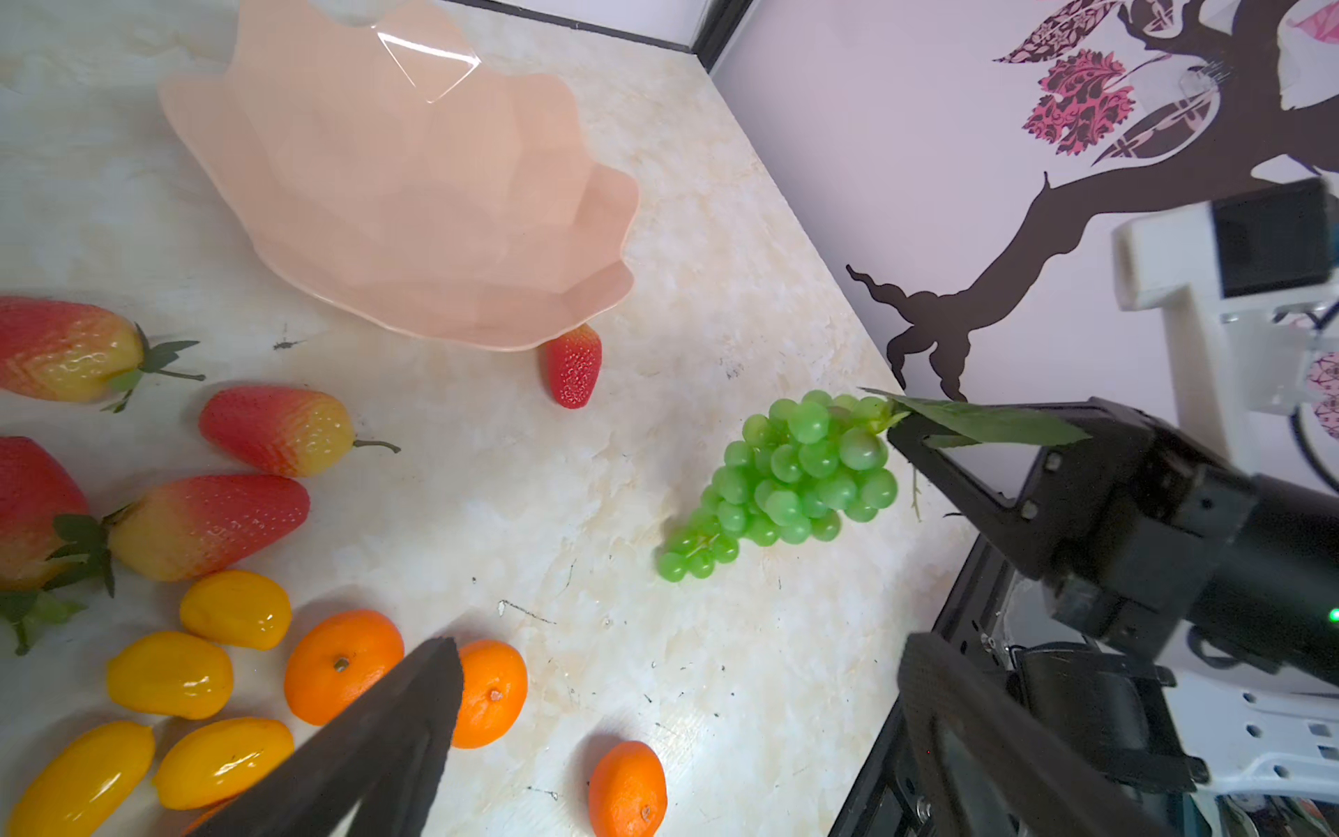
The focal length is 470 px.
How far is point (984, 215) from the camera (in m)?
0.556
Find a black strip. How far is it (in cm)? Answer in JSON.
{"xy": [708, 50], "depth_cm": 71.6}
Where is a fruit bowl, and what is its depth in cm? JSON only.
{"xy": [406, 176], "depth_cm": 33.1}
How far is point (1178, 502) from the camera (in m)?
0.146
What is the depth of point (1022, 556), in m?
0.181
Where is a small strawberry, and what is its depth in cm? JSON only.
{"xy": [286, 428], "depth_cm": 21.3}
